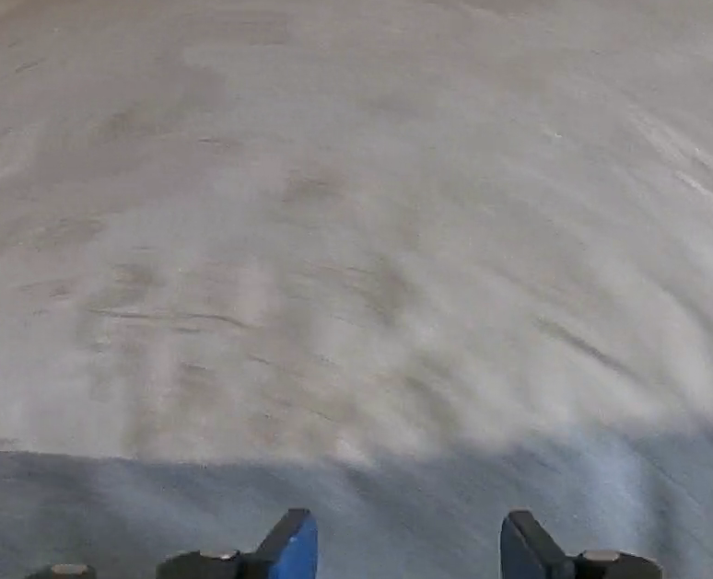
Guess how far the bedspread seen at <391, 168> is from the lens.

The bedspread seen at <391, 168> sits about 0.378m away.

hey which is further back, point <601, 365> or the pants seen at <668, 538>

Point <601, 365> is deeper.

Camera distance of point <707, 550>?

Maybe 0.196m.

